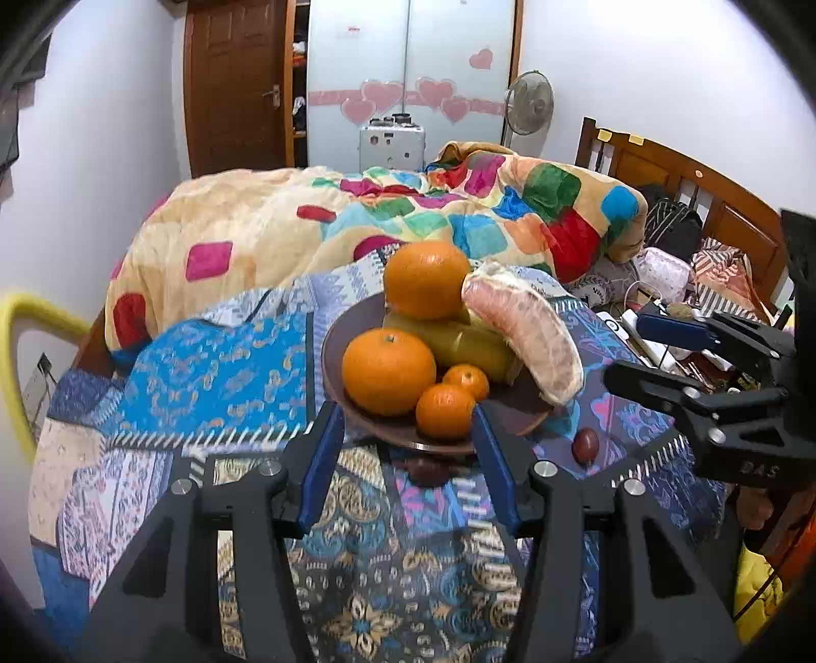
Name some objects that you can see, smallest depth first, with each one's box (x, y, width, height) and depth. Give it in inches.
orange fruit: [416, 384, 59, 56]; 6.9 in
dark red date fruit: [571, 428, 29, 39]; 7.2 in
orange fruit: [341, 328, 96, 88]; 7.4 in
peeled pomelo segment: [462, 261, 122, 144]; 8.1 in
orange fruit: [442, 364, 48, 37]; 8.1 in
orange fruit: [383, 241, 87, 79]; 8.2 in
brown plate: [322, 293, 230, 162]; 8.3 in
peeled pomelo segment: [383, 311, 140, 74]; 9.0 in
colorful patchwork blanket: [106, 143, 541, 223]; 19.1 in
white electric fan: [502, 70, 52, 77]; 51.6 in

